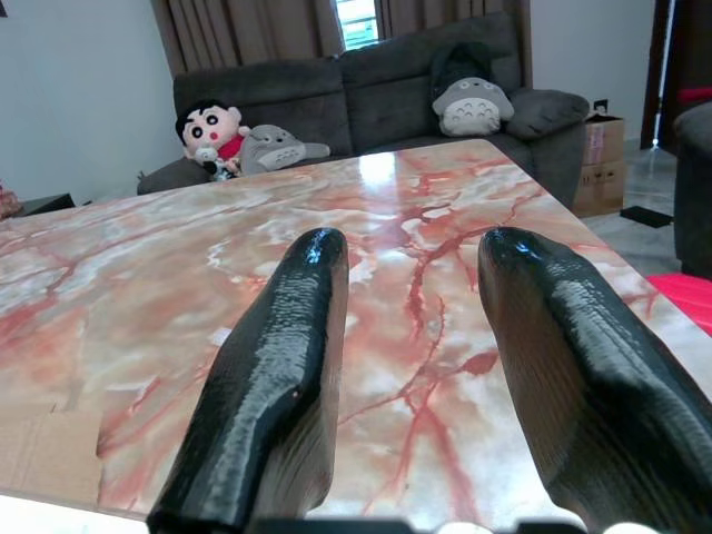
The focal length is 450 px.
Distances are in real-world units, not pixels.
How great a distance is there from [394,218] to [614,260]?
210mm

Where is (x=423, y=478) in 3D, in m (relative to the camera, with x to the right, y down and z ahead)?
(0.030, 0.093, 0.188)

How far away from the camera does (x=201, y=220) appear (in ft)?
1.91

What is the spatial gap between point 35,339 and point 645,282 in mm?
456

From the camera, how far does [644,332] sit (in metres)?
0.06

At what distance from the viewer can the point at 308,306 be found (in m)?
0.07

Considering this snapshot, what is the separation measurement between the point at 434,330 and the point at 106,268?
379mm

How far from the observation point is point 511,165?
56.8cm

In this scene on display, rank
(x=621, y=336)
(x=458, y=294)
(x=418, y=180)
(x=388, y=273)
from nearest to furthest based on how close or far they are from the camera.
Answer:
(x=621, y=336)
(x=458, y=294)
(x=388, y=273)
(x=418, y=180)

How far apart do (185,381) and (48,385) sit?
0.336 feet

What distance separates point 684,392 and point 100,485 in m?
0.24

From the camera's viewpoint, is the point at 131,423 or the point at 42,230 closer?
the point at 131,423

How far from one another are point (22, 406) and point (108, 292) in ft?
0.51

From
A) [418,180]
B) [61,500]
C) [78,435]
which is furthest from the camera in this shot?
[418,180]

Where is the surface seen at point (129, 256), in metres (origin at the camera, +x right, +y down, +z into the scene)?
(-0.251, -0.003, 0.507)

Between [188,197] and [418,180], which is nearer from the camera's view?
[418,180]

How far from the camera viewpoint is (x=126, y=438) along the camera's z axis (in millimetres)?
240

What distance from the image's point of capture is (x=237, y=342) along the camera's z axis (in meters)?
0.06

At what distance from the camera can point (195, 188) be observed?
753 mm

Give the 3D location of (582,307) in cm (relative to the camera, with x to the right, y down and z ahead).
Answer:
(3.3, 0.7, 6.4)

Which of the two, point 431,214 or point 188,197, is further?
point 188,197

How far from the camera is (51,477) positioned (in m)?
0.23

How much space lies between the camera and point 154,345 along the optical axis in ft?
1.05
